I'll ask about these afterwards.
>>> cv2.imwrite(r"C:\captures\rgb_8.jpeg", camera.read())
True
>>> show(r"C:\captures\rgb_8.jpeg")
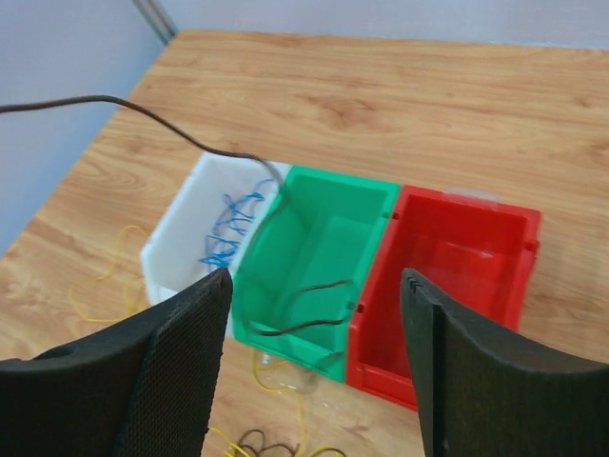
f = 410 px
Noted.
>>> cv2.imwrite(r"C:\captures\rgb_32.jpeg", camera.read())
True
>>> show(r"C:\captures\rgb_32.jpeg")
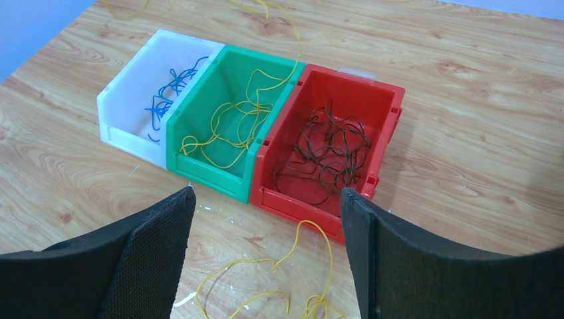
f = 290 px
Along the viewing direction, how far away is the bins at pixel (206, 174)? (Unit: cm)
Roughly 34.2 cm from the viewpoint.
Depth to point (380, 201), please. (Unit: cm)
Somewhere near 34.0 cm.
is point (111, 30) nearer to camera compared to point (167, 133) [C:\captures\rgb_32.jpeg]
No.
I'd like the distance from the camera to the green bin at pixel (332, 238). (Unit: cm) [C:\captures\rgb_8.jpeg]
It's roughly 46.2 cm from the lens.
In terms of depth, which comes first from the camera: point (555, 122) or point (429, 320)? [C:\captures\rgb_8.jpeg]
point (429, 320)
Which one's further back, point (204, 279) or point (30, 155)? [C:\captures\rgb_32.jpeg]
Point (30, 155).
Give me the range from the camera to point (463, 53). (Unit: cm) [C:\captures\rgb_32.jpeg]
I'd estimate 43.1 cm.
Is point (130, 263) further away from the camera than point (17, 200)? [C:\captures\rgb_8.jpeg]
No.
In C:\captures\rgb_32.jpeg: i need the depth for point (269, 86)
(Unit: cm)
Around 40.2 cm.
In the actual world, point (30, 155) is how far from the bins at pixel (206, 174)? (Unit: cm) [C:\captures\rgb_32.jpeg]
Approximately 32.2 cm.
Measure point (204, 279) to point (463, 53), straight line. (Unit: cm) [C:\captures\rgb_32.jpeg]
~48.3 cm
